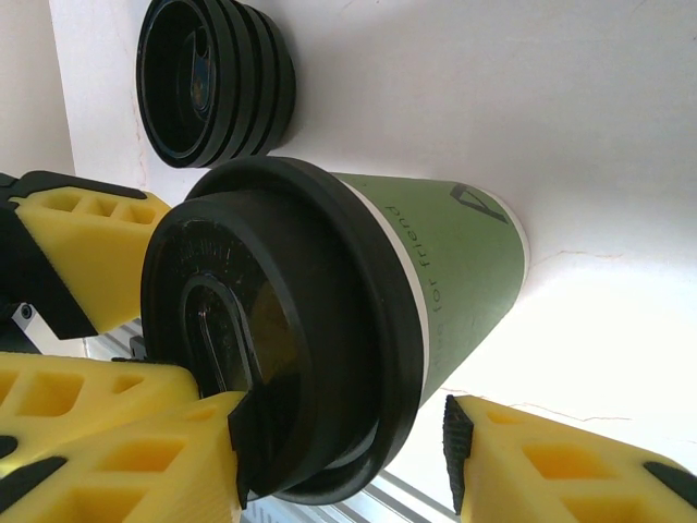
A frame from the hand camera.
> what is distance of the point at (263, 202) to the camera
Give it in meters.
Roughly 0.090 m.
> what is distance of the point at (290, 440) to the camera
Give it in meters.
Roughly 0.084 m.
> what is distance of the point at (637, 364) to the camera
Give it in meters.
Roughly 0.150 m.
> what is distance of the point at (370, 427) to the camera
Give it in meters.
Roughly 0.088 m.
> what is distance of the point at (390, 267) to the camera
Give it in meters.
Roughly 0.085 m.
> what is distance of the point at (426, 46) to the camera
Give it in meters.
Roughly 0.182 m.
